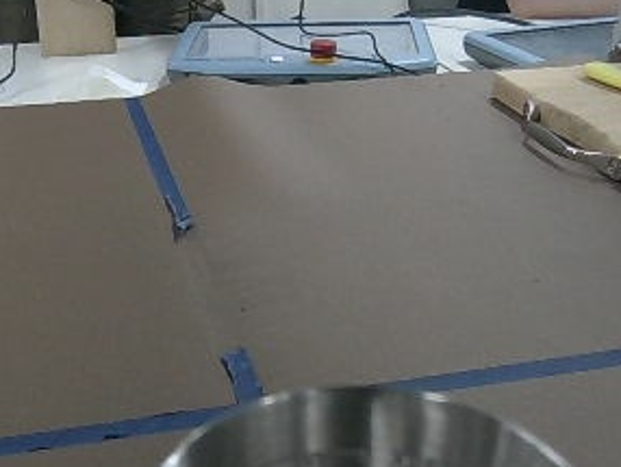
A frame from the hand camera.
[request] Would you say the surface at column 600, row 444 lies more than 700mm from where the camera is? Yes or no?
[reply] no
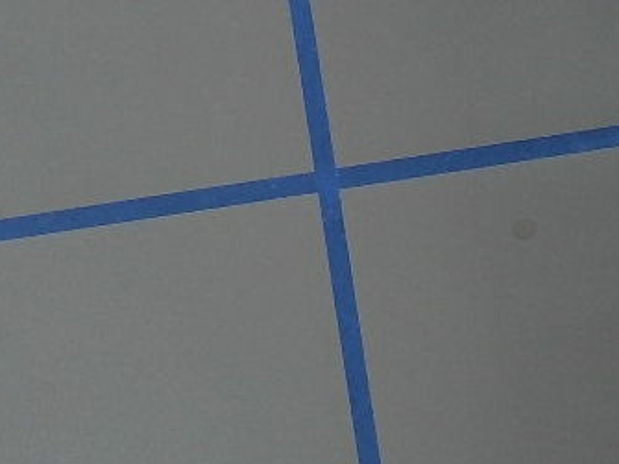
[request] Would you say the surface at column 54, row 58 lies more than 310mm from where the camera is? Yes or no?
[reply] yes
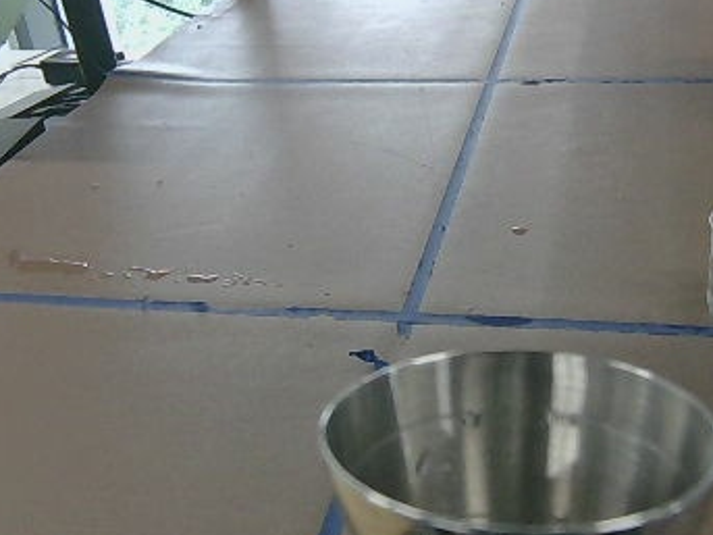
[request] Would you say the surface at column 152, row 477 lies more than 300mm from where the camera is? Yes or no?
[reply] yes
